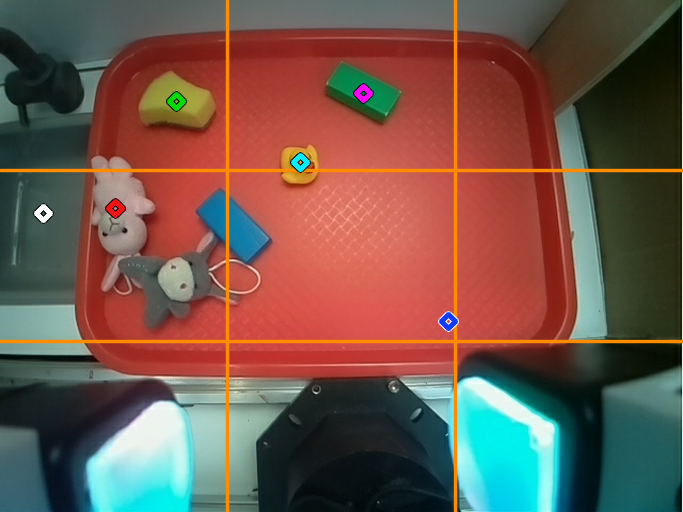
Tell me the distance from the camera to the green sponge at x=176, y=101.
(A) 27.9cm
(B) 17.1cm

A

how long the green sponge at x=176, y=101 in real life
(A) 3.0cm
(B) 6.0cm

B

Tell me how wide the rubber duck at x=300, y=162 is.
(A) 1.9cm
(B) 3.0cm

B

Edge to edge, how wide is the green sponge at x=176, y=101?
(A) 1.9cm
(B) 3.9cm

B

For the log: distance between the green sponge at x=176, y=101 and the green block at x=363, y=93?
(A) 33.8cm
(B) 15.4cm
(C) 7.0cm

B

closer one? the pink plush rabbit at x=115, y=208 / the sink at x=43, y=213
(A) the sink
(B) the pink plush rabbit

B

